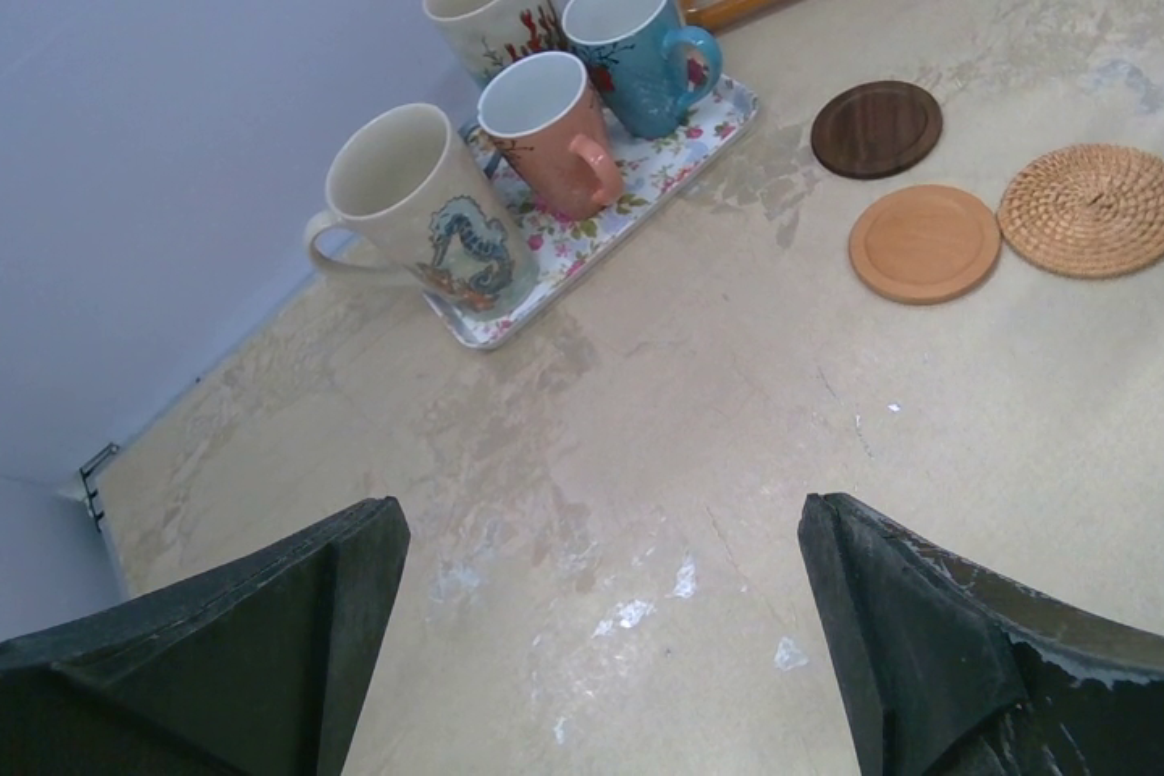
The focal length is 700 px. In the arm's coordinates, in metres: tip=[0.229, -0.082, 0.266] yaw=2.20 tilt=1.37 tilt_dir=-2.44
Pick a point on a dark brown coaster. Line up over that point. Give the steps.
Dark brown coaster: pixel (877, 128)
Going straight down, the gripper lands at: (791, 677)
Offset right in the picture ~ 0.101 m
Offset up in the picture ~ 0.357 m
Picture right, in the arm's axes = (cos(yaw), sin(yaw)) = (cos(2.20), sin(2.20)) = (-0.589, 0.808)
Picture up, in the arm's axes = (-sin(yaw), cos(yaw)) = (-0.808, -0.589)
Move = offset right * picture right + offset up * picture up = 0.101 * (-0.589, 0.808) + 0.357 * (-0.808, -0.589) = (-0.348, -0.129) m
Goal = tip + move = (0.229, -0.082) + (-0.348, -0.129) = (-0.119, -0.211) m
Length of the move = sqrt((-0.348)**2 + (-0.129)**2) = 0.371 m
Already lined up (within 0.02 m)? 0.371 >= 0.02, so no
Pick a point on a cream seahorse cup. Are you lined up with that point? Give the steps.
Cream seahorse cup: pixel (419, 225)
Going straight down, the gripper lands at: (791, 677)
Offset right in the picture ~ -0.181 m
Offset up in the picture ~ 0.251 m
Picture right, in the arm's axes = (cos(yaw), sin(yaw)) = (cos(2.20), sin(2.20)) = (-0.589, 0.808)
Picture up, in the arm's axes = (-sin(yaw), cos(yaw)) = (-0.808, -0.589)
Move = offset right * picture right + offset up * picture up = -0.181 * (-0.589, 0.808) + 0.251 * (-0.808, -0.589) = (-0.096, -0.294) m
Goal = tip + move = (0.229, -0.082) + (-0.096, -0.294) = (0.133, -0.376) m
Length of the move = sqrt((-0.096)**2 + (-0.294)**2) = 0.309 m
Lined up (within 0.02 m)? 0.309 >= 0.02, so no
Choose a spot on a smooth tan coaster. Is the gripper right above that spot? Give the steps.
Smooth tan coaster: pixel (925, 235)
Going straight down, the gripper lands at: (791, 677)
Offset right in the picture ~ 0.114 m
Offset up in the picture ~ 0.256 m
Picture right, in the arm's axes = (cos(yaw), sin(yaw)) = (cos(2.20), sin(2.20)) = (-0.589, 0.808)
Picture up, in the arm's axes = (-sin(yaw), cos(yaw)) = (-0.808, -0.589)
Move = offset right * picture right + offset up * picture up = 0.114 * (-0.589, 0.808) + 0.256 * (-0.808, -0.589) = (-0.274, -0.059) m
Goal = tip + move = (0.229, -0.082) + (-0.274, -0.059) = (-0.045, -0.141) m
Length of the move = sqrt((-0.274)**2 + (-0.059)**2) = 0.280 m
Lined up (within 0.02 m)? 0.280 >= 0.02, so no
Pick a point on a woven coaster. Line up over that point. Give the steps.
Woven coaster: pixel (1096, 201)
Going straight down, the gripper lands at: (791, 677)
Offset right in the picture ~ 0.212 m
Offset up in the picture ~ 0.256 m
Picture right, in the arm's axes = (cos(yaw), sin(yaw)) = (cos(2.20), sin(2.20)) = (-0.589, 0.808)
Picture up, in the arm's axes = (-sin(yaw), cos(yaw)) = (-0.808, -0.589)
Move = offset right * picture right + offset up * picture up = 0.212 * (-0.589, 0.808) + 0.256 * (-0.808, -0.589) = (-0.332, 0.021) m
Goal = tip + move = (0.229, -0.082) + (-0.332, 0.021) = (-0.103, -0.061) m
Length of the move = sqrt((-0.332)**2 + 0.021**2) = 0.333 m
Already lined up (within 0.02 m)? 0.333 >= 0.02, so no
